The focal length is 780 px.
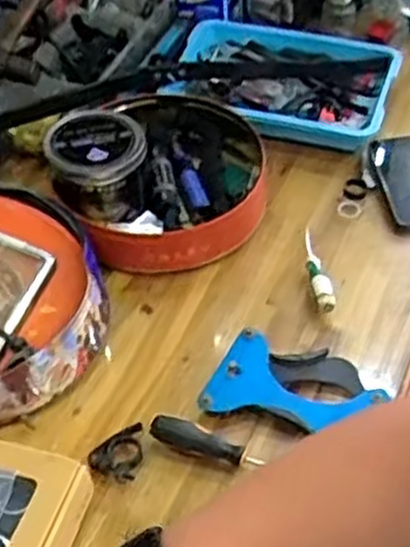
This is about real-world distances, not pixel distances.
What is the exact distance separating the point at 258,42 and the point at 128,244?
18.34 inches

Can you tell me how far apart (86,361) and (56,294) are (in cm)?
8.2

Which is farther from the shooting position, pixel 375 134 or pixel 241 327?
pixel 375 134

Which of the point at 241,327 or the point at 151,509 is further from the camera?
the point at 241,327

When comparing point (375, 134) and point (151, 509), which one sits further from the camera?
point (375, 134)

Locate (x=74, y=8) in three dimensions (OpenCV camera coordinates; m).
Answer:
(-0.199, -0.399, 1.310)

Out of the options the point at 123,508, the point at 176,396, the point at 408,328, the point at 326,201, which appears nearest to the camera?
the point at 123,508

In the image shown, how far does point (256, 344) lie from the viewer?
2.930 ft

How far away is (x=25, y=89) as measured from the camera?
1162mm

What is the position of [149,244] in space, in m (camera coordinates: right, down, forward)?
(-0.067, -0.032, 0.978)

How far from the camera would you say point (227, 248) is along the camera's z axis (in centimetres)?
101.0

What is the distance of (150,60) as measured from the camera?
1.203 m

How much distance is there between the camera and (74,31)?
4.181 feet

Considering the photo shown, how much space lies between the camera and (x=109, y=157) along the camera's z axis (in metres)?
0.997

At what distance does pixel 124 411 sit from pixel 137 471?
3.68 inches

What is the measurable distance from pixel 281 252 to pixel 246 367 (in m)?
0.229

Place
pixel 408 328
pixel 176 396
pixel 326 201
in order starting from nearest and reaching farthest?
pixel 176 396 → pixel 408 328 → pixel 326 201

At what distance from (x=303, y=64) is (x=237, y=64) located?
0.102 m

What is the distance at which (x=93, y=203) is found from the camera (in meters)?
1.036

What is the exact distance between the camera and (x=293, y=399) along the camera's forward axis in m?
0.841

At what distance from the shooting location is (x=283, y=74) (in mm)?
1230

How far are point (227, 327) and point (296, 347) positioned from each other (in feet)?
0.285

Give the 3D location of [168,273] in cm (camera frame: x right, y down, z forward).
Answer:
(-4.6, 0.2, 100.3)
